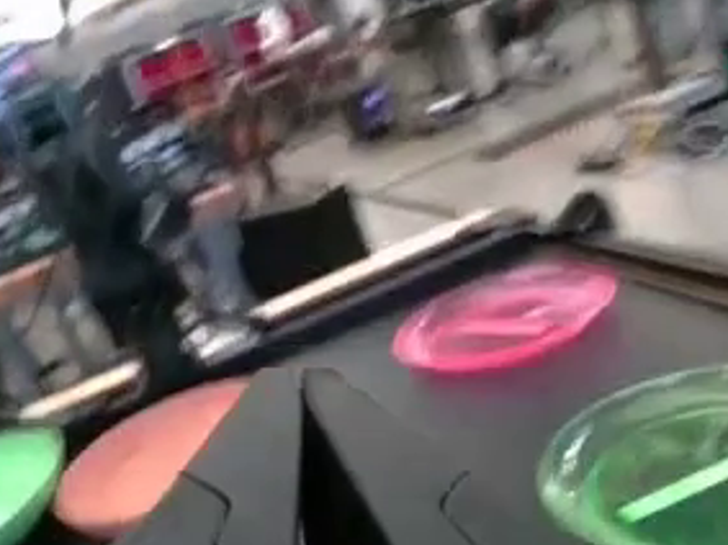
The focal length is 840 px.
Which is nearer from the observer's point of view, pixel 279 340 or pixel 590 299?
pixel 590 299

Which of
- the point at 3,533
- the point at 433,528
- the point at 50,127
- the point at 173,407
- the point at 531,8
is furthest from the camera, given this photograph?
the point at 531,8

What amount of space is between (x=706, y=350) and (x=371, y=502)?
492 mm

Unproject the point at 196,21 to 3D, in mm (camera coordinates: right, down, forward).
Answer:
(-967, -1439, 4689)

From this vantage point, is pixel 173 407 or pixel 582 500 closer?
pixel 582 500

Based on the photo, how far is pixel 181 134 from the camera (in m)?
0.616

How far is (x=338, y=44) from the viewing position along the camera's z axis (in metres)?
5.062

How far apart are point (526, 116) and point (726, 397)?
16.204ft

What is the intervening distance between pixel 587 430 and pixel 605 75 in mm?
4883

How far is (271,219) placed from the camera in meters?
2.884

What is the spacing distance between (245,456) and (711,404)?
1.435 ft

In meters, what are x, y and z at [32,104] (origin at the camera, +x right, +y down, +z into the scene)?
(-0.248, -0.127, 0.592)

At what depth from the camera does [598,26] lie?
500.2cm

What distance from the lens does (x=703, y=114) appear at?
421.9 centimetres

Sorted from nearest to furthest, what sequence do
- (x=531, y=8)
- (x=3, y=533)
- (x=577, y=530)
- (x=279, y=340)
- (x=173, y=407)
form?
(x=577, y=530)
(x=3, y=533)
(x=173, y=407)
(x=279, y=340)
(x=531, y=8)

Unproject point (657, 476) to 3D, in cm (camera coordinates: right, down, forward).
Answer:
(13.6, 9.7, 42.2)

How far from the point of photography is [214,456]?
0.249 ft

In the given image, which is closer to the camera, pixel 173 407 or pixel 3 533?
pixel 3 533

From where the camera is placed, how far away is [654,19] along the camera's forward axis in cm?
453.8

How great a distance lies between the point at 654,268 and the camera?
0.664 metres

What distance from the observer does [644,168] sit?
4.127 meters

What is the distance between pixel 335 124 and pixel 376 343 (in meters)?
4.554

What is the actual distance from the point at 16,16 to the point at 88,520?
425.1 centimetres
